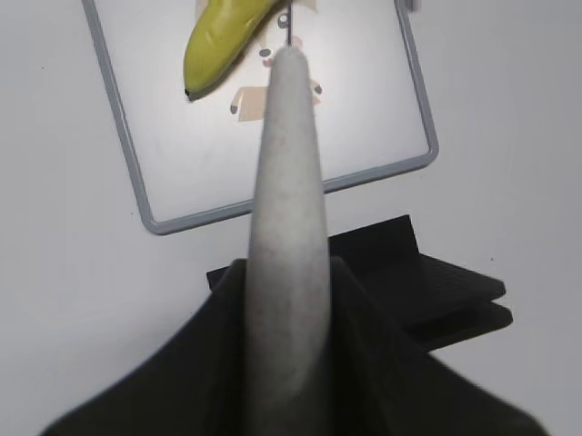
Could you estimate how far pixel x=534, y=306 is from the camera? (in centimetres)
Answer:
About 34.6 cm
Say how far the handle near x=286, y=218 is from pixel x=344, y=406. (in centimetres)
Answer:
About 3.9 cm
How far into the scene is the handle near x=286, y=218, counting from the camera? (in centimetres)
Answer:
About 9.7 cm
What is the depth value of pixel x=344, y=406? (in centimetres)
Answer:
About 8.4 cm
